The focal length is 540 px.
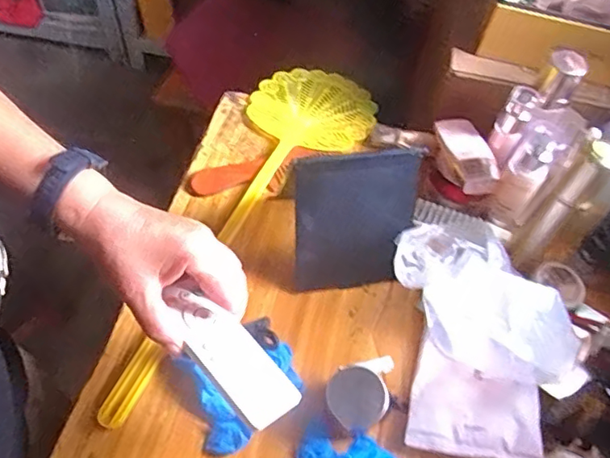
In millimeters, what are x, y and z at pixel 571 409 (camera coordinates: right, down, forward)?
(219, 148, 445)

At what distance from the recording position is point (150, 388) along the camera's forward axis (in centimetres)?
45.9

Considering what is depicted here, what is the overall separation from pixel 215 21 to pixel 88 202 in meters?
1.318

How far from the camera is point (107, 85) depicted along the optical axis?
176.2 centimetres

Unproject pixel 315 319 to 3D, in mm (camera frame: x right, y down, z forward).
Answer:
(9, 85, 506)

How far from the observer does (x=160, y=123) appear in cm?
179.8

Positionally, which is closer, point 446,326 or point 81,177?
point 81,177

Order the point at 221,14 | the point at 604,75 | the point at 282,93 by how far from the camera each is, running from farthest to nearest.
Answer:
the point at 221,14, the point at 282,93, the point at 604,75

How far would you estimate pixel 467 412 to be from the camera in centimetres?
45.2

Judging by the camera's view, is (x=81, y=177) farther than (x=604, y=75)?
No

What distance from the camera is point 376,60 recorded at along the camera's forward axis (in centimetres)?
146.0

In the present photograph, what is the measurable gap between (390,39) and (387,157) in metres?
1.082

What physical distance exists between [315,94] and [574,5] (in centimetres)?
28.9

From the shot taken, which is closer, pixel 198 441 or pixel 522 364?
pixel 522 364

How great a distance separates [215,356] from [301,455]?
120 mm

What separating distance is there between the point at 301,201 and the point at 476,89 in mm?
245

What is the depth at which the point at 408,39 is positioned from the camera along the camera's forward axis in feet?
4.632

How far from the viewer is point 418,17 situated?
1.371 meters

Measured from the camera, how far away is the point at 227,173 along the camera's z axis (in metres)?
0.580

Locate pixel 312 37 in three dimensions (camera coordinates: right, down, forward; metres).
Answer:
(0.021, -0.530, 1.498)

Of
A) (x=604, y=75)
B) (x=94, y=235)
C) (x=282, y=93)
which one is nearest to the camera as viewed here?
(x=94, y=235)

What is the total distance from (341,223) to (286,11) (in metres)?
1.151

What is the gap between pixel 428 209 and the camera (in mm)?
562
